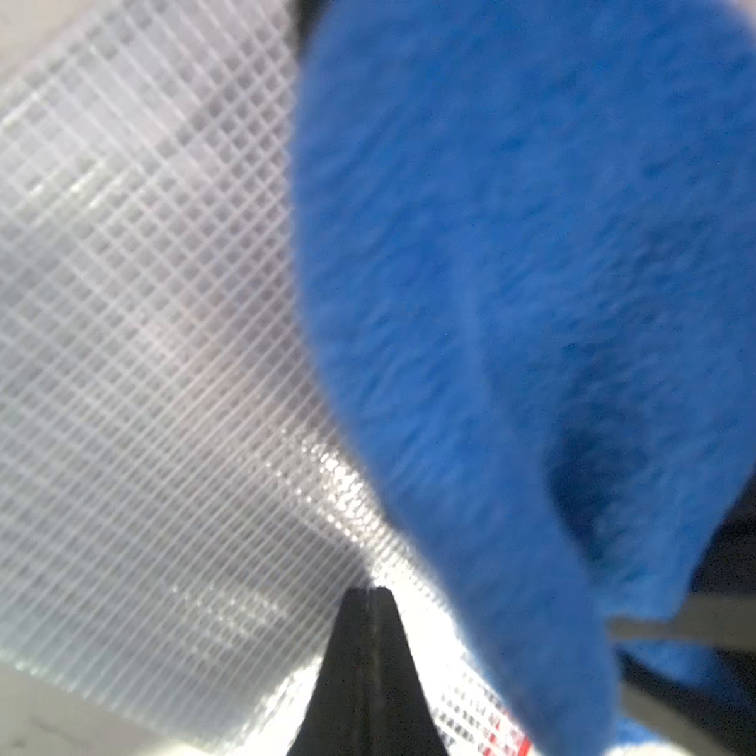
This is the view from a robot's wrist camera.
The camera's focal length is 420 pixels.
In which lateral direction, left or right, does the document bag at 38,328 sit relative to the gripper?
left

